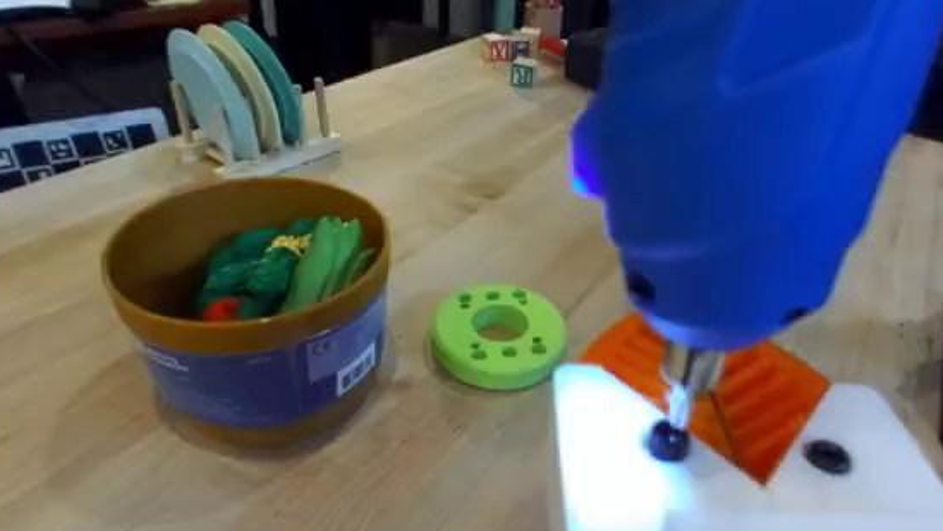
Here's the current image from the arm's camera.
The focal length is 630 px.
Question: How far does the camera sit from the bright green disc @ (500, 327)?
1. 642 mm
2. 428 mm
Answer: 2. 428 mm

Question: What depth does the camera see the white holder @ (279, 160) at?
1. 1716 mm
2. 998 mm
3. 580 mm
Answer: 3. 580 mm

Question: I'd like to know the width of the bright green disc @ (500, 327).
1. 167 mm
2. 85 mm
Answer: 2. 85 mm

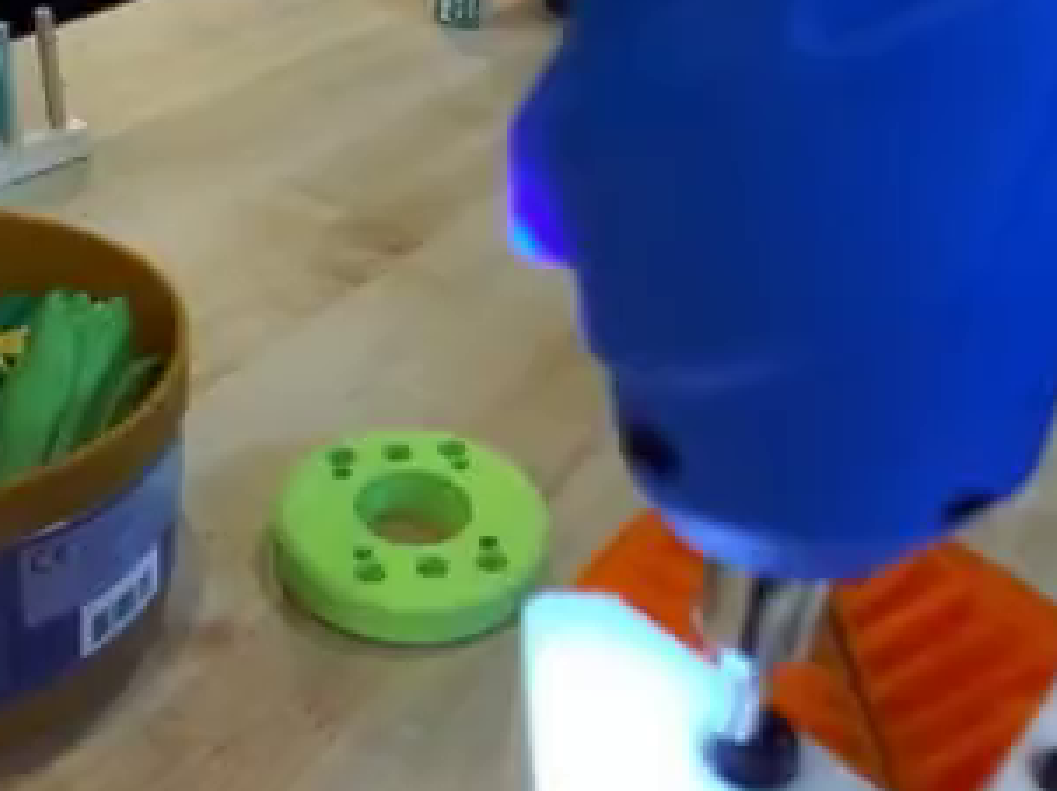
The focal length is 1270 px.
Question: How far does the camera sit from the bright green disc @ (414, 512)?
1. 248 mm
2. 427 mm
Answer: 2. 427 mm

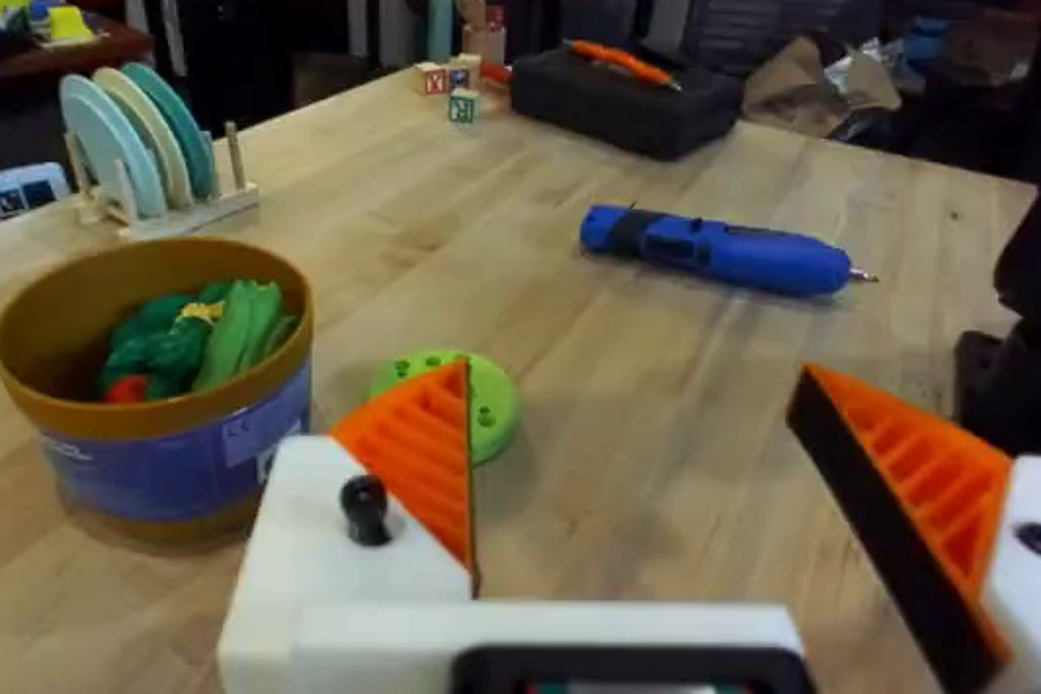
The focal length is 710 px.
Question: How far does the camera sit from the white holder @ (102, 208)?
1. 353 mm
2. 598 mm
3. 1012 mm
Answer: 2. 598 mm

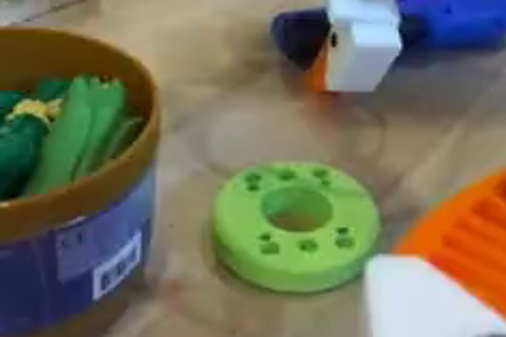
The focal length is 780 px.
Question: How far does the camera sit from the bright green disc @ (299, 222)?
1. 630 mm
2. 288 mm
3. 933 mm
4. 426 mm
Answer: 4. 426 mm

